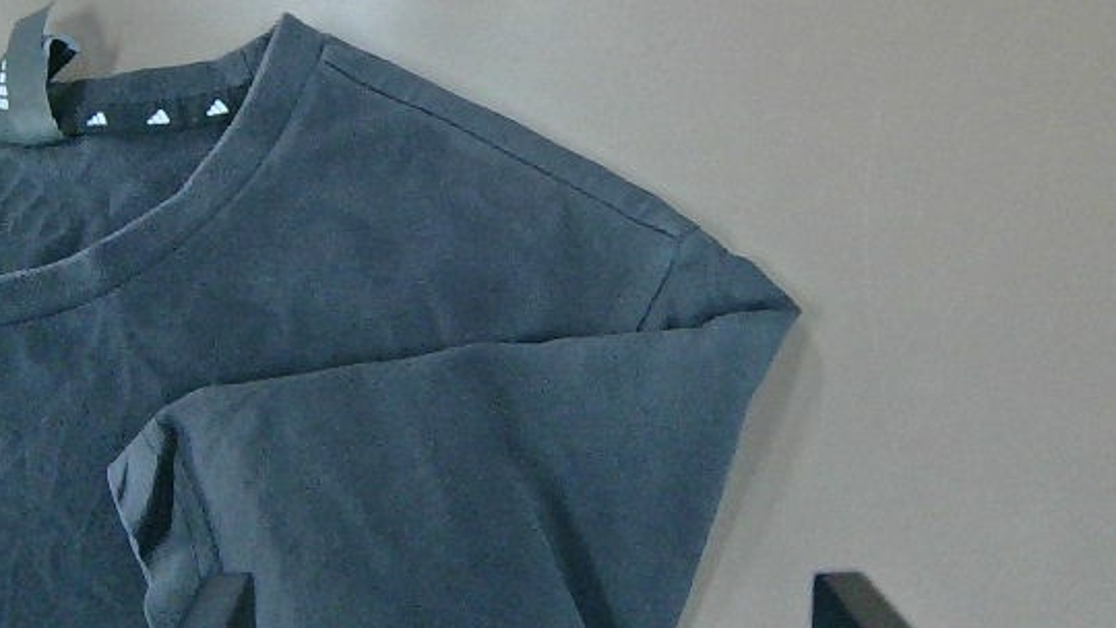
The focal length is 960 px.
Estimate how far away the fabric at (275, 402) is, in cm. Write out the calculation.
Physical span ≈ 17.9 cm
Edge pixels: (259, 621), (303, 24)
Span in pixels = √((303 − 259)² + (621 − 24)²) = 599 px
Distance from the camera = focal length × physical span / span in pixels = 960 × 17.9 / 599 = 28.7 cm
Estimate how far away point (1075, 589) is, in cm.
23.7
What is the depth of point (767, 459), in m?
0.259
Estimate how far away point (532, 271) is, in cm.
28.1
